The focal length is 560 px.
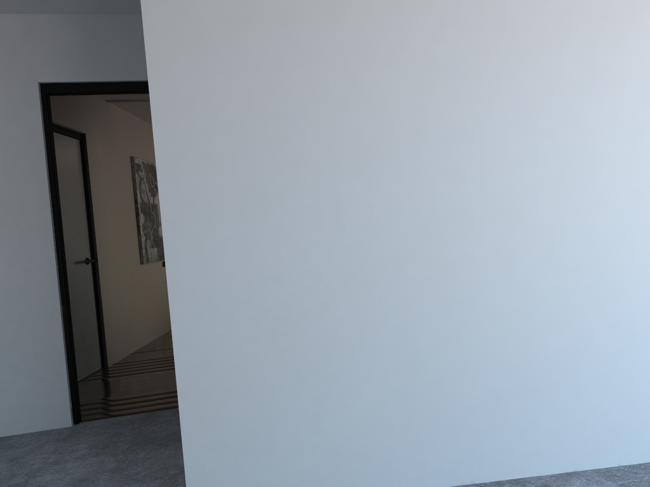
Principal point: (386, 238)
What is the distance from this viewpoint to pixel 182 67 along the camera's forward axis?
6.97 ft

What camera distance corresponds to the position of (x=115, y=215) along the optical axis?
5.45 m

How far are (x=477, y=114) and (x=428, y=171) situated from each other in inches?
11.8

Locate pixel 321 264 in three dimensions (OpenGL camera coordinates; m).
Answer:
(-0.25, -0.10, -2.18)

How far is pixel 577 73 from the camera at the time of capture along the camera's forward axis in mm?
2252

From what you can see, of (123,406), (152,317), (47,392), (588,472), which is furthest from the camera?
(152,317)

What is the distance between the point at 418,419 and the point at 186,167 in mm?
1336

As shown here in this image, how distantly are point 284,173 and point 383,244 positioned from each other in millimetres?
471

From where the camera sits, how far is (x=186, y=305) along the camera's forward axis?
84.2 inches

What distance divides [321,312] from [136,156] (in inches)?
191

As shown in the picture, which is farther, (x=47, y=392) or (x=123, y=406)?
(x=123, y=406)

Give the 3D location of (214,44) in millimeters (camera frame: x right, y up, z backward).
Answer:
(-656, 738, -2130)

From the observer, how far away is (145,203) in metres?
6.23

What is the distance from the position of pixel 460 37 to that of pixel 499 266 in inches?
36.2

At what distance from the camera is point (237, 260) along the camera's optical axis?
2.15 m

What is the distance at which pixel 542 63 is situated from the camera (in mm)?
2238

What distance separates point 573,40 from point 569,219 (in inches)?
28.3

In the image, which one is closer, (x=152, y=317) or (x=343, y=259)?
(x=343, y=259)

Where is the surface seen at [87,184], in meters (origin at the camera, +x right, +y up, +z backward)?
(-2.65, 0.47, -4.95)

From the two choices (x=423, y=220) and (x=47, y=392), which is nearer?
(x=423, y=220)

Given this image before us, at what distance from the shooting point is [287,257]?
217 cm

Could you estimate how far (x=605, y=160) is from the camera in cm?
227

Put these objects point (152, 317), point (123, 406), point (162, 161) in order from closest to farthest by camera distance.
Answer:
point (162, 161), point (123, 406), point (152, 317)
